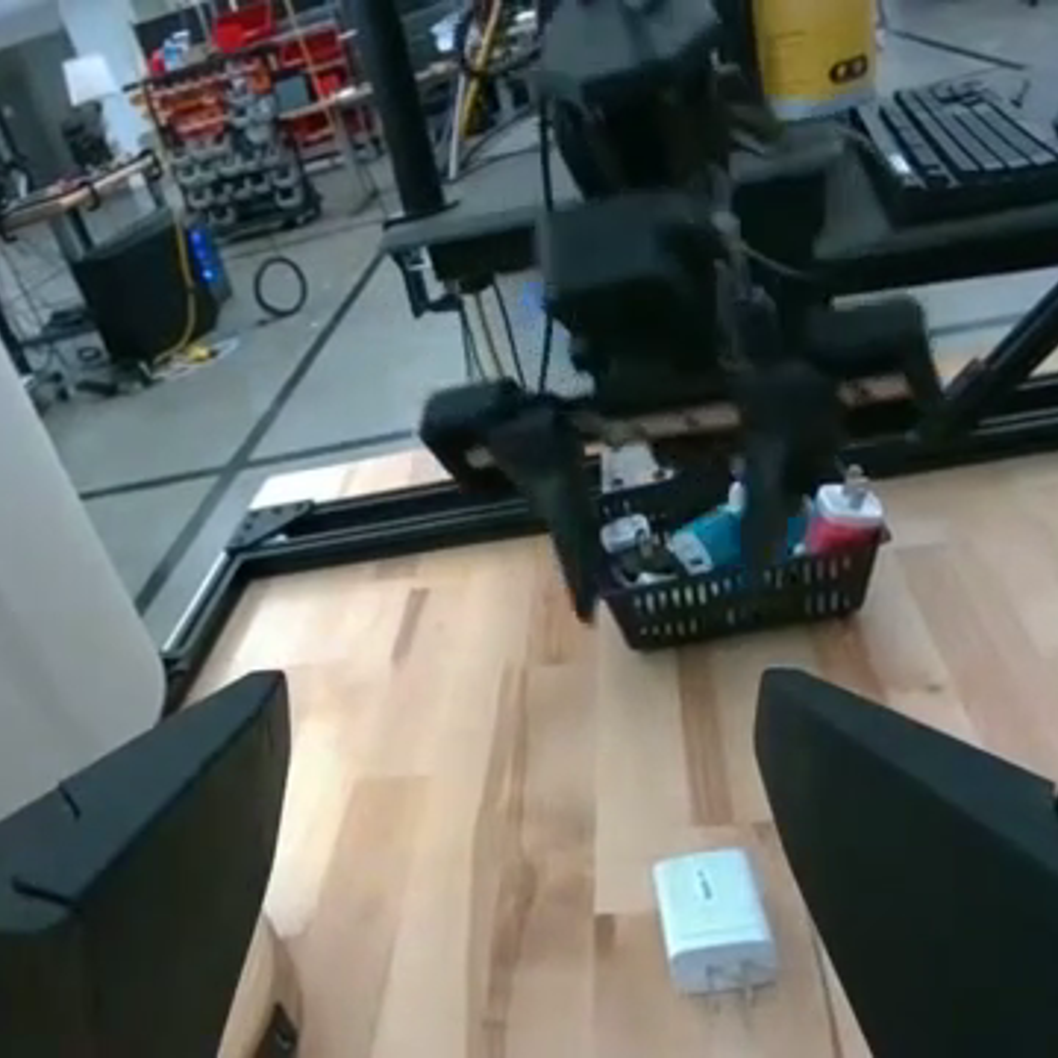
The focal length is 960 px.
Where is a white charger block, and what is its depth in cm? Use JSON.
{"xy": [718, 938], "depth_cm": 34.5}
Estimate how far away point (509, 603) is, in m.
0.617
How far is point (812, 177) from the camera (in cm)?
84.2
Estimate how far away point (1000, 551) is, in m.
0.528
